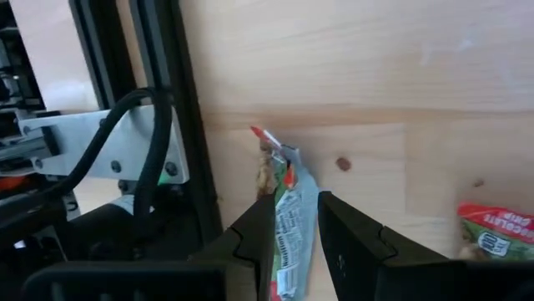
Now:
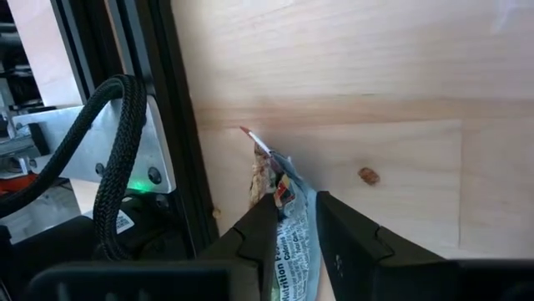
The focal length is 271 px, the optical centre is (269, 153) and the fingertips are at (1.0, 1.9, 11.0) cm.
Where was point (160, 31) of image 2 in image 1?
[176, 50]
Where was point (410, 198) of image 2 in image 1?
[373, 180]
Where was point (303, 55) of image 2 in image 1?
[294, 74]
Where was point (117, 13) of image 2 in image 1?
[142, 36]
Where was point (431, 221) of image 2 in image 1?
[387, 196]
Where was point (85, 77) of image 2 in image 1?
[104, 87]
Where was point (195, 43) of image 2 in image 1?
[204, 60]
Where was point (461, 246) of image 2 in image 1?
[407, 212]
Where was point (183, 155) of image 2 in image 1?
[193, 151]
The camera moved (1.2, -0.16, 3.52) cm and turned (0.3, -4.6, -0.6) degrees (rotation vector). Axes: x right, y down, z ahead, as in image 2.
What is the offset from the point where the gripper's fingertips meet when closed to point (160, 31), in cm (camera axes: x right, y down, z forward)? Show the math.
Same point in image 1: (176, 50)
Lens distortion: small
Corrected for the turn = (176, 50) rotated by (-0.3, 4.6, 0.6) degrees = (201, 53)
Parallax in x = 201 − 160 = 41 px
Pixels from centre = 201 − 269 = -68 px
Depth = (focal length × move right − pixels from centre × move ahead) ÷ parallax = (271 × 1.2 − (-68) × 3.52) ÷ 41 = (325.2 − (-239.36)) ÷ 41 = 564.56 ÷ 41 = 13.8 cm
Right of the camera = (x − centre x) × depth ÷ focal length = (160 − 269) × 13.8 ÷ 271 = -5.6 cm
Down from the camera = (y − centre y) × depth ÷ focal length = (31 − 153) × 13.8 ÷ 271 = -6.2 cm
From the fingertips = (right, down, depth) − fingertips = (-5.6, -6.2, 13.8) − (1.0, 1.9, 11.0) = (-6.6, -8.1, 2.8) cm
Between the fingers? no
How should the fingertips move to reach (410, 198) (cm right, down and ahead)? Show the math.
Same point in image 1: (373, 180)
Lens distortion: small
Corrected for the turn = (373, 180) rotated by (-0.3, 4.6, 0.6) degrees = (399, 184)
Parallax in y = 184 − 198 = -14 px
Pixels from centre = 184 − 153 = 31 px
Depth = (focal length × move down − pixels from centre × move ahead) ÷ parallax = (271 × (-0.16) − 31 × 3.52) ÷ (-14) = (-43.36 − 109.12) ÷ (-14) = -152.48 ÷ (-14) = 10.9 cm
Right of the camera = (x − centre x) × depth ÷ focal length = (410 − 269) × 10.9 ÷ 271 = 5.7 cm
Down from the camera = (y − centre y) × depth ÷ focal length = (198 − 153) × 10.9 ÷ 271 = 1.8 cm
From the fingertips = (right, down, depth) − fingertips = (5.7, 1.8, 10.9) − (1.0, 1.9, 11.0) = (4.7, -0.1, -0.1) cm
Between the fingers? maybe
